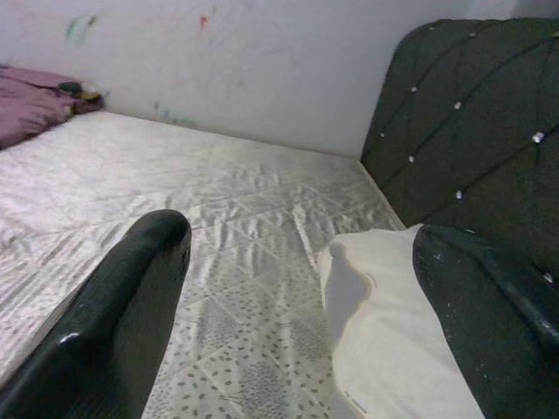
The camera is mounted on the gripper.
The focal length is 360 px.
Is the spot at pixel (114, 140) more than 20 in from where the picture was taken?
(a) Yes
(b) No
(a) Yes
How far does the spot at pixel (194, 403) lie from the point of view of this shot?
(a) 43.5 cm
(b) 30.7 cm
(a) 43.5 cm
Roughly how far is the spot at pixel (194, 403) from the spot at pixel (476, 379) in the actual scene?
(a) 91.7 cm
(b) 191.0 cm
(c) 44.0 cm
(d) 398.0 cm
(c) 44.0 cm
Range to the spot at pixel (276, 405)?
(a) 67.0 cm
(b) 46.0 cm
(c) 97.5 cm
(b) 46.0 cm
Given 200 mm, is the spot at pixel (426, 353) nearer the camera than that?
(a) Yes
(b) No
(b) No
